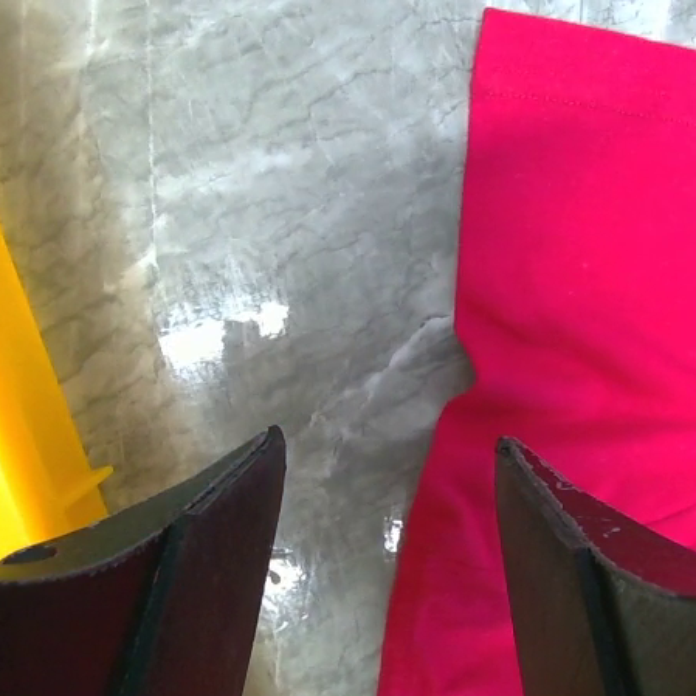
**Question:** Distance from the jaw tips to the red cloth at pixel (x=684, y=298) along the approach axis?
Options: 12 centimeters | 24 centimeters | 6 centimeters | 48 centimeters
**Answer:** 6 centimeters

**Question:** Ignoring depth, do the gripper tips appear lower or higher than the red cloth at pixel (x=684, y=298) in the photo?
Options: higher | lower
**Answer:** lower

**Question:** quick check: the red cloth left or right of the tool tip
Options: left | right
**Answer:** right

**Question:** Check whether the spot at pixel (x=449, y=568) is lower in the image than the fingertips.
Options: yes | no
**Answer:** yes

